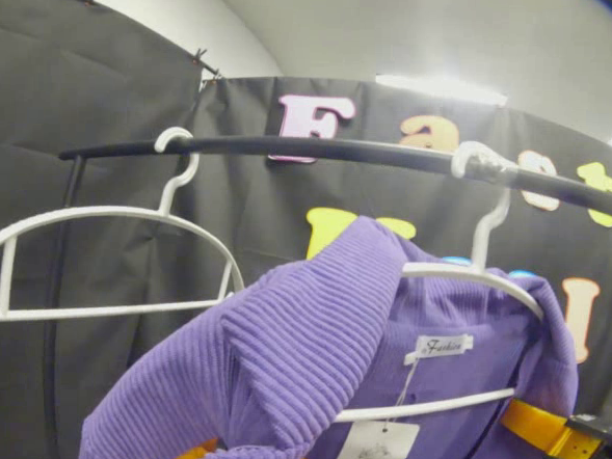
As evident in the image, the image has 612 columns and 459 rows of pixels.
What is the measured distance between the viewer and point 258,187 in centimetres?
111.5

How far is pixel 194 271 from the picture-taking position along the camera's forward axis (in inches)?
38.57

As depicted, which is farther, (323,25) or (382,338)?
(323,25)

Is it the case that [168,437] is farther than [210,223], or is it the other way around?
[210,223]

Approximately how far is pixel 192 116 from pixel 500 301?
132.4 centimetres

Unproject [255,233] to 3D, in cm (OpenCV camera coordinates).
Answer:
(-16.3, 1.3, 106.0)

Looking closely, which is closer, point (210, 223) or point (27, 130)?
point (27, 130)

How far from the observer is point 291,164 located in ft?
3.701

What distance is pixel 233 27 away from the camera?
195.7 cm

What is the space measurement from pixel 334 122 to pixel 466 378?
3.640ft

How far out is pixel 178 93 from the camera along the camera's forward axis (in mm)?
1177

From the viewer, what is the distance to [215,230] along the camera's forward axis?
3.418ft

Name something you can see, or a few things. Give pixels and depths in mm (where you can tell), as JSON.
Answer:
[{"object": "purple ribbed sweater", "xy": [289, 348]}, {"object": "black rail", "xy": [351, 151], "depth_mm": 250}, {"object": "empty white hanger", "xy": [80, 254]}]

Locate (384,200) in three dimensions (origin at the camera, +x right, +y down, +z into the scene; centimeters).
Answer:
(25.5, -10.7, 104.3)

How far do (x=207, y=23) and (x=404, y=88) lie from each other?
135.4 centimetres

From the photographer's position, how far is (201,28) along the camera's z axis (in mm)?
1582

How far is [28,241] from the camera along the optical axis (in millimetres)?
629

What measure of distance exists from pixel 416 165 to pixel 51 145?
0.922m
